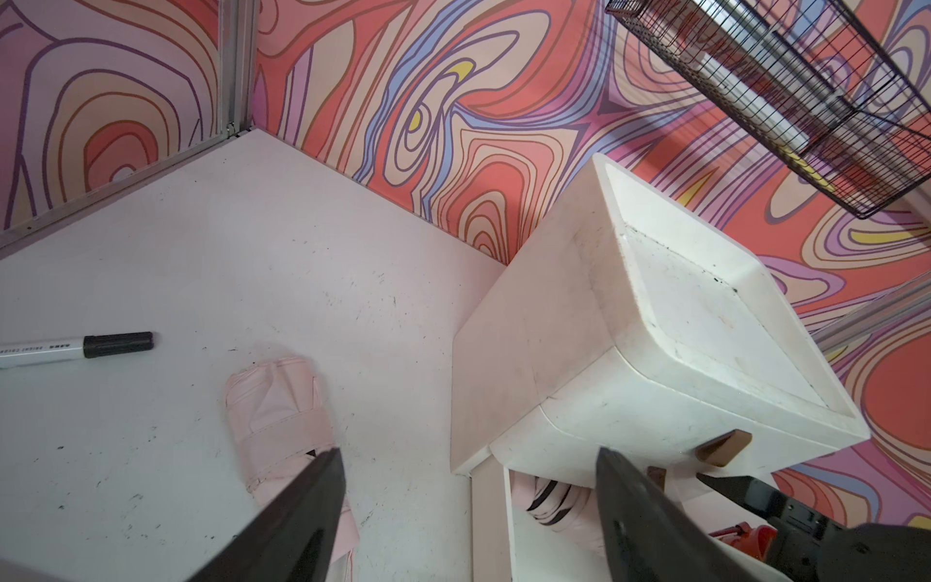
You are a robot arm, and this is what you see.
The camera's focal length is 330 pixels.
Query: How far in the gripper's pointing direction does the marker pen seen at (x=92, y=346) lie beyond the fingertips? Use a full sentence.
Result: Only counting the approach direction, the marker pen seen at (x=92, y=346) is forward of the fingertip plane by 5.6 inches.
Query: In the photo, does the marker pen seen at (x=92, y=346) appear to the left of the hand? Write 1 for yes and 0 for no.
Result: 1
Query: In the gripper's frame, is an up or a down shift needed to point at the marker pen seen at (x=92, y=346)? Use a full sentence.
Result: In the gripper's own frame, pointing straight at the marker pen seen at (x=92, y=346) requires the gripper to move down.
